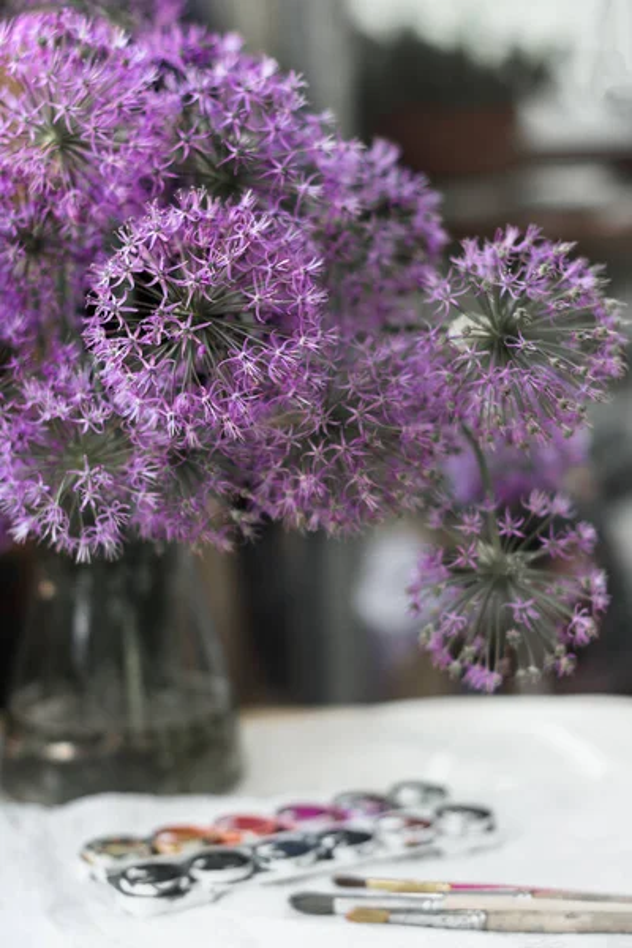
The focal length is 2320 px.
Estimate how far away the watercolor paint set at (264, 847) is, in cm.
97.9
